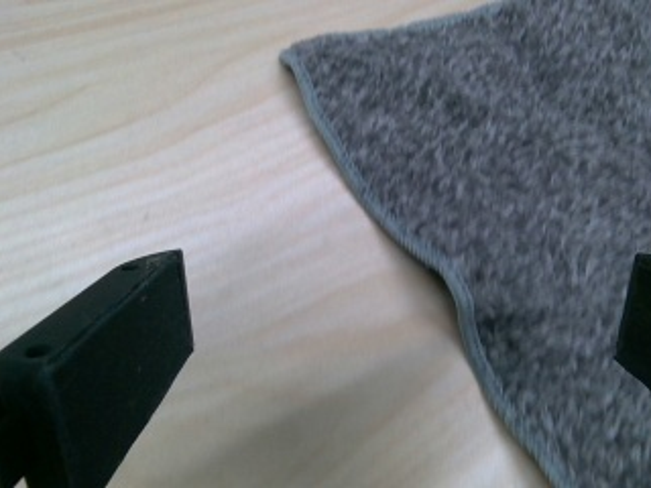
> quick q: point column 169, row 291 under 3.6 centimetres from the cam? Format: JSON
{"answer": false}
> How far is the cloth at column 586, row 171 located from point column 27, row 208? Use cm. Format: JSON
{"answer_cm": 20.6}
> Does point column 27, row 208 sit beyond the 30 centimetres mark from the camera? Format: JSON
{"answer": false}
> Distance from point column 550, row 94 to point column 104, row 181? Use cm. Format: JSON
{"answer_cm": 18.4}
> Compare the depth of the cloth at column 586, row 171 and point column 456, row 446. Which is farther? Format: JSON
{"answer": "cloth at column 586, row 171"}
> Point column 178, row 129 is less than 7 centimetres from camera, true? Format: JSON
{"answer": false}
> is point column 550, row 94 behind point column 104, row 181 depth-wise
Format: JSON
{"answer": true}
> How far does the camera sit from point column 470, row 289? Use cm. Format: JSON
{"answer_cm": 14.9}
